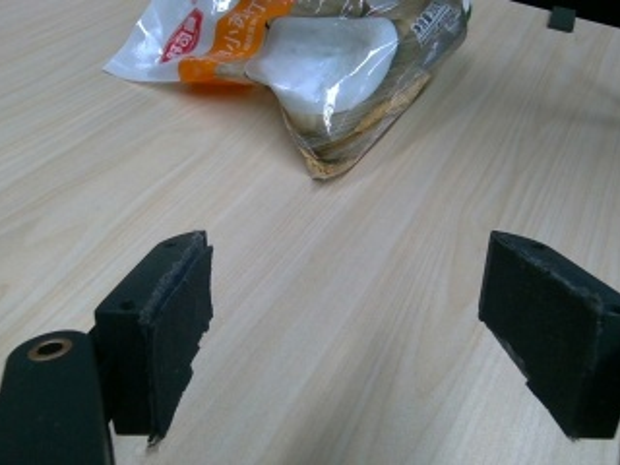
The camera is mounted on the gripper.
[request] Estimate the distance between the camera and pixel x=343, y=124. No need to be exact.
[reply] about 220 millimetres
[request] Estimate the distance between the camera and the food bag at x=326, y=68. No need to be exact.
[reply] about 227 millimetres
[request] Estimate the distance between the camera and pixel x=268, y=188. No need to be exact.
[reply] about 224 millimetres
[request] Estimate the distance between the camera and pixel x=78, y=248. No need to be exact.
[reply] about 195 millimetres
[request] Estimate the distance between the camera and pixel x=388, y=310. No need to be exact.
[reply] about 181 millimetres
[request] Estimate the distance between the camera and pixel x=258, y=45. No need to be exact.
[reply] about 265 millimetres
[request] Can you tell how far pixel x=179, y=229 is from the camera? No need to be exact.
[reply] about 204 millimetres
